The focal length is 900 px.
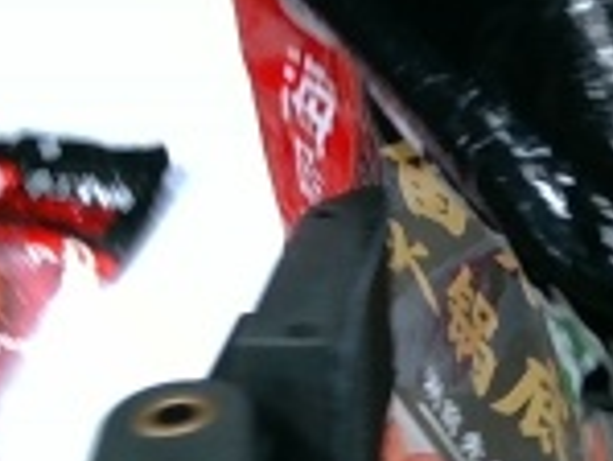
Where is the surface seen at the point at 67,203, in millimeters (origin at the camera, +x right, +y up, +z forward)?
(-90, 11, 369)

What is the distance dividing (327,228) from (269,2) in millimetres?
84

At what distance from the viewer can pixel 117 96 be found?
434mm

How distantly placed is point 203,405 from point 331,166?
10.5 cm

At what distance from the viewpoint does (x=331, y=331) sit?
0.075 m

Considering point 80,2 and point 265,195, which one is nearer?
point 265,195

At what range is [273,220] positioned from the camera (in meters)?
0.361

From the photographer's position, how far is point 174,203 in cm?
37.6

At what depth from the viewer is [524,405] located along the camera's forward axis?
4.70 inches

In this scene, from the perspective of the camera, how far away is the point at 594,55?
2.70 inches

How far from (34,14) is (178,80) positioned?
10.9 cm

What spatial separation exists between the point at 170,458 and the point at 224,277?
0.913 ft

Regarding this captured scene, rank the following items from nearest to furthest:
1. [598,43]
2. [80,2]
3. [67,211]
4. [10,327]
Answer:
[598,43] → [10,327] → [67,211] → [80,2]

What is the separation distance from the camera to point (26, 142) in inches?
15.86

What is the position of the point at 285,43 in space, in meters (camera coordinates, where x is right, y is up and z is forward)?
(-0.003, 0.035, 0.171)

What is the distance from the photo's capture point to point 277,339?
74 mm

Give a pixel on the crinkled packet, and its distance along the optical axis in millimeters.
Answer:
[536, 211], 71 millimeters

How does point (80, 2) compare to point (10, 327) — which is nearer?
point (10, 327)
